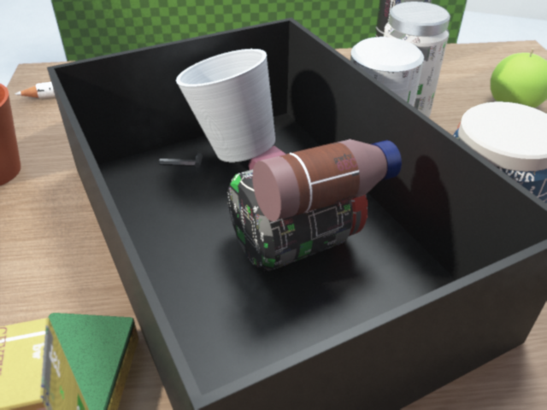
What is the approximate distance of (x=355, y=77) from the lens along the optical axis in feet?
1.658

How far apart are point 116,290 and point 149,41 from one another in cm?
72.4

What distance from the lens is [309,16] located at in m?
1.057

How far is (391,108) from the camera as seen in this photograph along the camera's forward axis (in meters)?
0.470

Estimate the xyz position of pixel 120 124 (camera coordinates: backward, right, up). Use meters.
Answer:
(-0.565, -0.161, 0.085)

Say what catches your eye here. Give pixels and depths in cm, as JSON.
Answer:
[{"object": "cup", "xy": [232, 102], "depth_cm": 49.5}]

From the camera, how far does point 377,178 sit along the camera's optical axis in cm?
40.7

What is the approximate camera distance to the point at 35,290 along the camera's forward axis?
1.486 ft

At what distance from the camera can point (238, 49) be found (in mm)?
578

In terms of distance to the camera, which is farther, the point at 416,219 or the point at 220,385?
the point at 416,219

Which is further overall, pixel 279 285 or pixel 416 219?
pixel 416 219

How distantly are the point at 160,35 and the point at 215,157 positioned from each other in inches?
21.86

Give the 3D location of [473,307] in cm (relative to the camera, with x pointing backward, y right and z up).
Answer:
(-32.8, 12.2, -6.3)

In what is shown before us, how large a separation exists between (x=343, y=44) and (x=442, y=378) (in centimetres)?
85.5

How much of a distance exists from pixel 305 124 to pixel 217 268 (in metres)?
0.234

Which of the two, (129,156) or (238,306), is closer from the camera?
(238,306)

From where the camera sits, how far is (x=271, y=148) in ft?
1.807

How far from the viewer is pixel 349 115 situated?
1.757 feet
